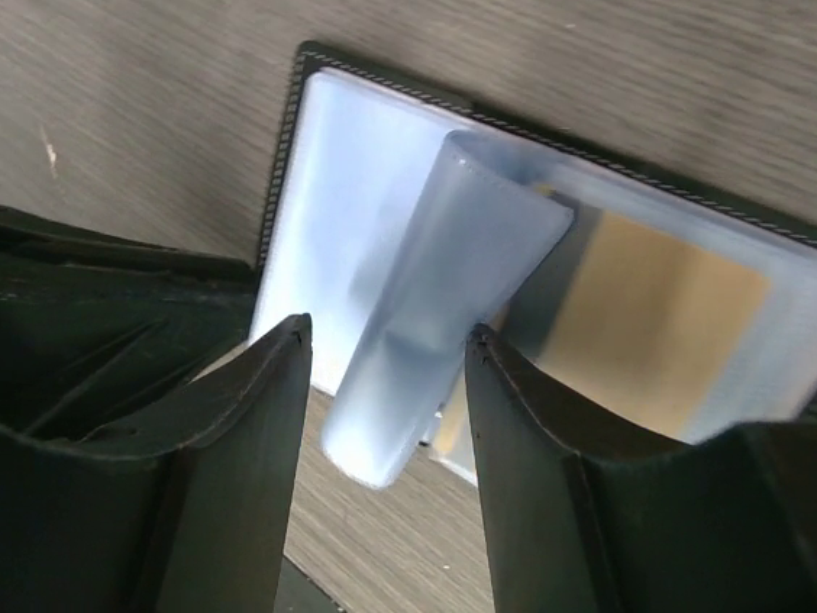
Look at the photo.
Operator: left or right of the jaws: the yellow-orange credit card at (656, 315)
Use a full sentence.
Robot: From the hand's current position, the yellow-orange credit card at (656, 315) is to the right.
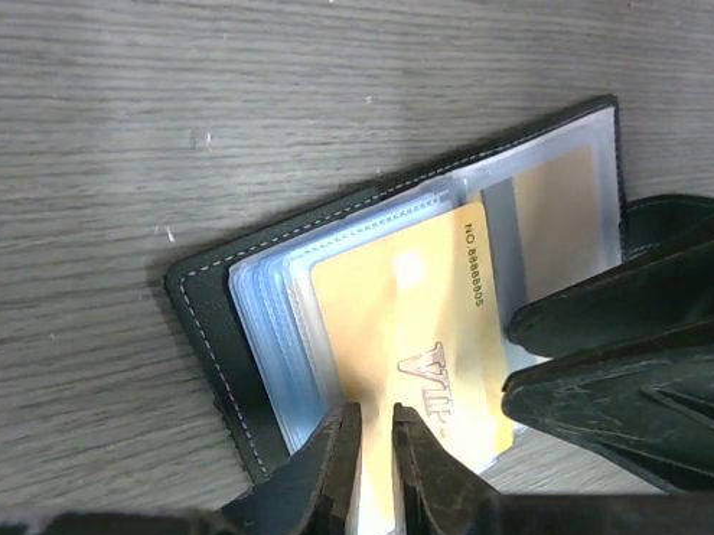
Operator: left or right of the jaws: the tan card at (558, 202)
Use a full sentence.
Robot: From the hand's current position, the tan card at (558, 202) is to the right.
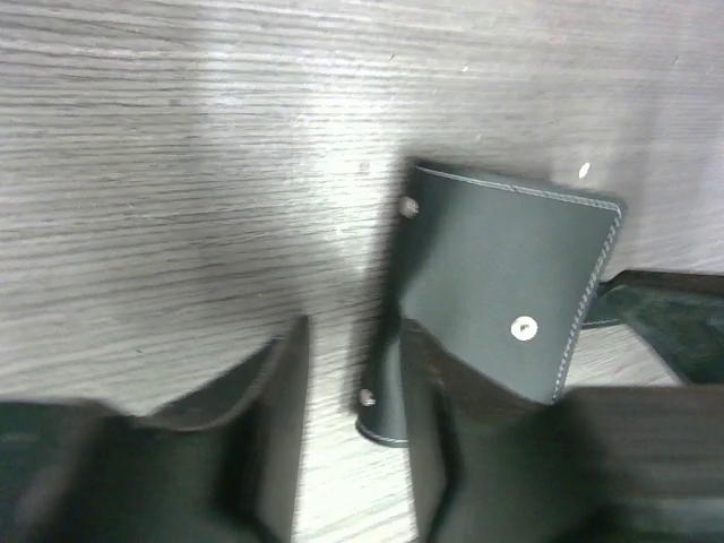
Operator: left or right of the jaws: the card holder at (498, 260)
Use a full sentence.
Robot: From the hand's current position, the card holder at (498, 260) is to the right.
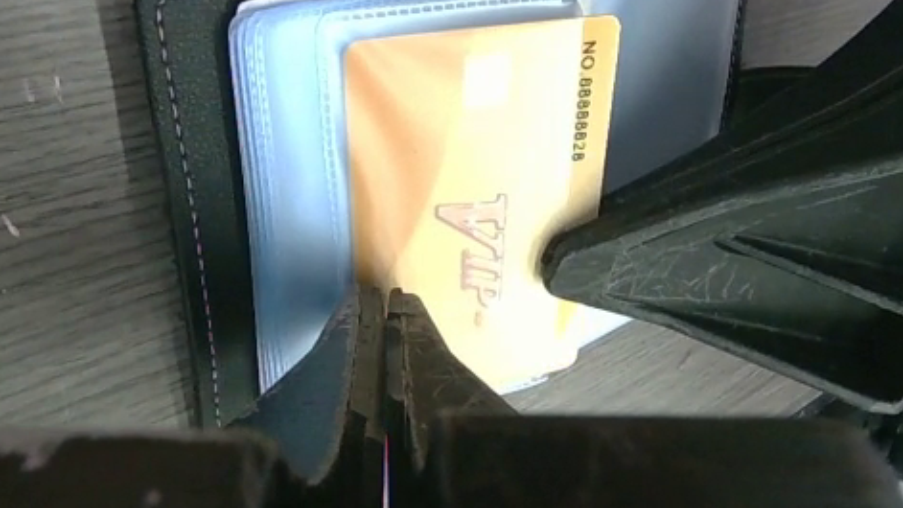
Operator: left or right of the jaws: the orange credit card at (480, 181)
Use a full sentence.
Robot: From the hand's current position, the orange credit card at (480, 181) is to the right.
